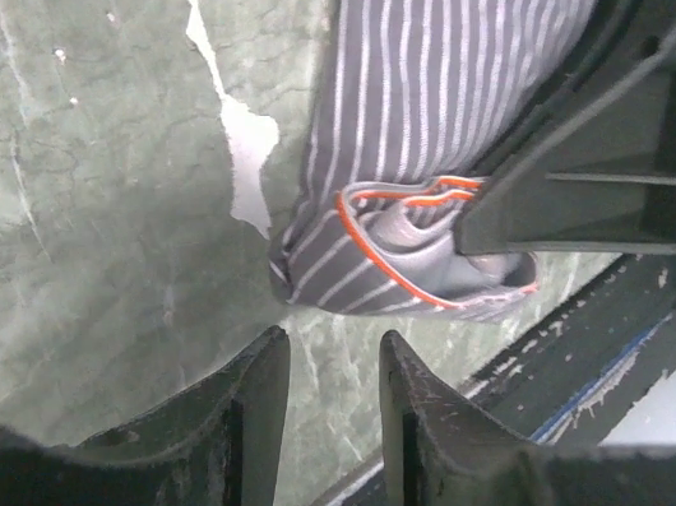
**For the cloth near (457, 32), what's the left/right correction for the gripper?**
Just about 0.036 metres right.

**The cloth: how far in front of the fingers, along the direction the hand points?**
I'd say 0.081 metres.

